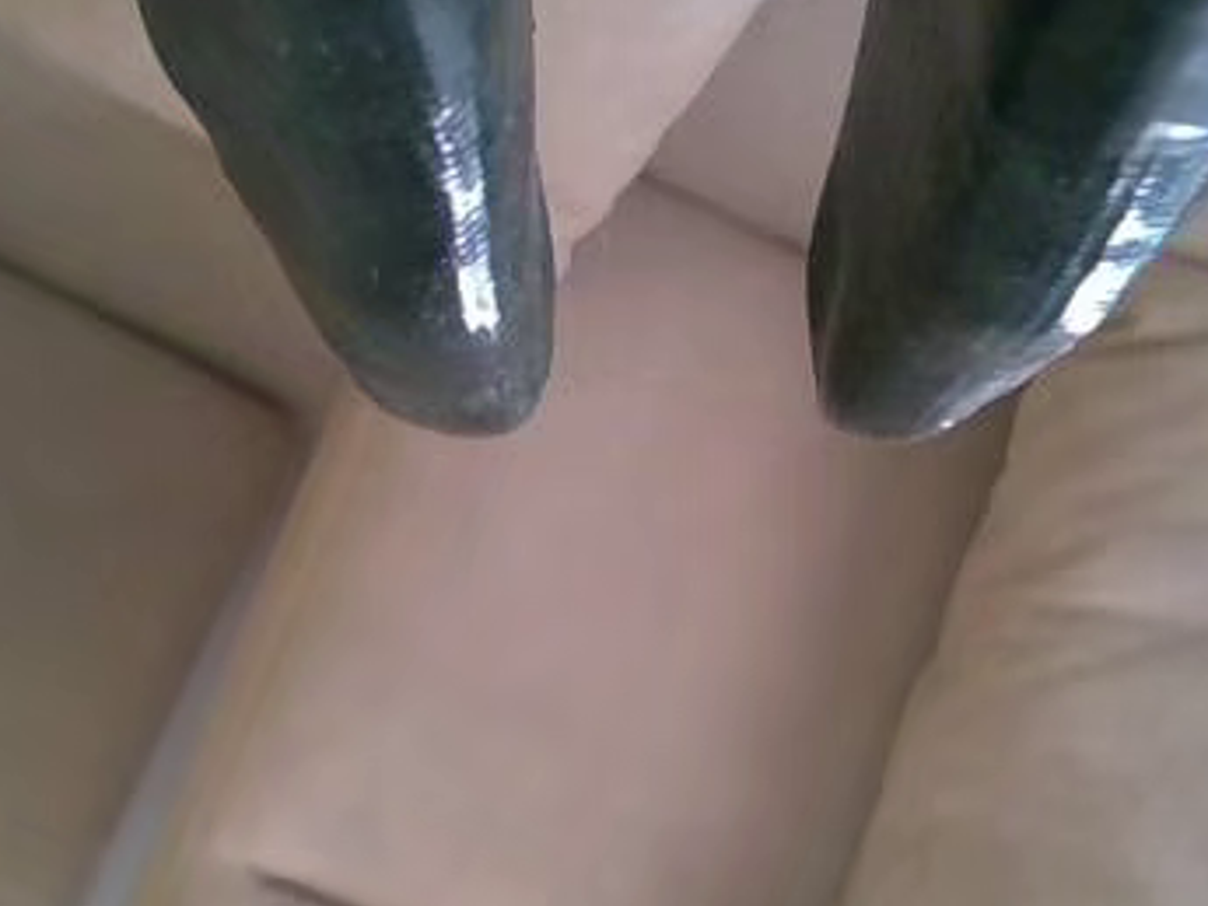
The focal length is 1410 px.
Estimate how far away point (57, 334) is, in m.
0.99
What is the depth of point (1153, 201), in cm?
6.7
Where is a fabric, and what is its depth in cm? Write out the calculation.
Pixel: (572, 722)
Opposite edges: (322, 493), (901, 693)
Size in pixels = √((901 − 322)² + (693 − 493)²) = 613 px
Real size ≈ 32.7 cm
Distance from the camera = focal length × real size ÷ size in pixels = 1410 × 32.7 ÷ 613 = 75.2 cm
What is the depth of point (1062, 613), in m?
0.69
